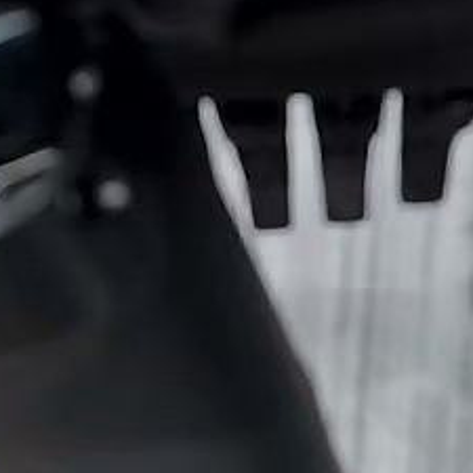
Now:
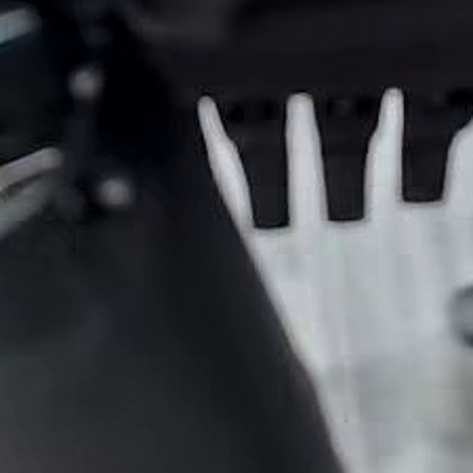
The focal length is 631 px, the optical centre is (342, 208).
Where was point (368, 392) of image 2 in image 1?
[367, 332]
